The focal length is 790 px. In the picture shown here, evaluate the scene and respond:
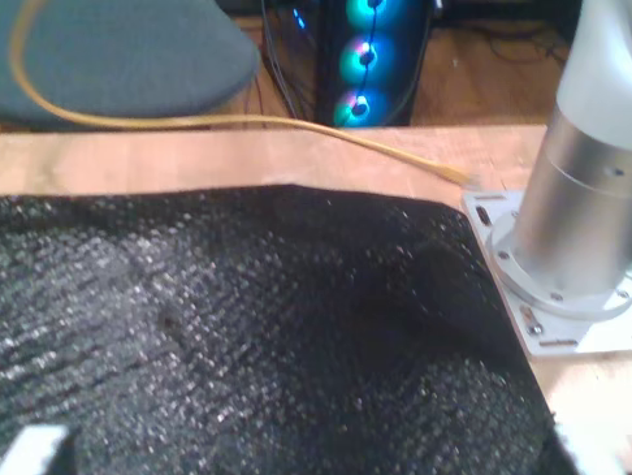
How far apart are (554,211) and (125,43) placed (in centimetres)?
98.2

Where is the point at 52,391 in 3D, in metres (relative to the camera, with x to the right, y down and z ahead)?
(-0.152, 0.089, 0.465)

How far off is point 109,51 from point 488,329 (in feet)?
3.34

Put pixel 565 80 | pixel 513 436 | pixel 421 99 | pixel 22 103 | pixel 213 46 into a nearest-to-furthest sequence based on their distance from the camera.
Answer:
pixel 513 436
pixel 565 80
pixel 22 103
pixel 213 46
pixel 421 99

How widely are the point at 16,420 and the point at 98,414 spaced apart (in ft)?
0.14

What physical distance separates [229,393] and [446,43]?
2.15 m

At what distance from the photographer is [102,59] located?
1337 millimetres

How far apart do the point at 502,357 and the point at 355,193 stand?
17.1 centimetres

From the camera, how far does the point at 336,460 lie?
44.9 cm

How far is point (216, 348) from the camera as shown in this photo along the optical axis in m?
0.49

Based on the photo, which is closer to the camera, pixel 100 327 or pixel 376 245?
pixel 100 327

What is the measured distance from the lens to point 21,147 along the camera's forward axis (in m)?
0.73

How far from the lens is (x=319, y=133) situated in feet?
2.59

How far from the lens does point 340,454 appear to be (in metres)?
0.45

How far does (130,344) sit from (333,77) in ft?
4.70

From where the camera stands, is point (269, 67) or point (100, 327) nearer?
point (100, 327)

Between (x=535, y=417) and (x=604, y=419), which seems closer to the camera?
(x=535, y=417)

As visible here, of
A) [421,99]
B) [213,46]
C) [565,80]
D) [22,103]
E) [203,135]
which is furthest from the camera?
[421,99]

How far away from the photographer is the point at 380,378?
49.1 centimetres

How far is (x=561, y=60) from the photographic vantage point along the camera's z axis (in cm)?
243.4

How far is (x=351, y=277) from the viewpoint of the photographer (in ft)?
1.79

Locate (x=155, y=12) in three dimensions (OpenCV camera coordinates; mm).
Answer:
(-293, -410, 1455)

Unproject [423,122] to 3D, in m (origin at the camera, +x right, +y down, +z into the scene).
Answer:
(0.291, -0.311, 2.149)
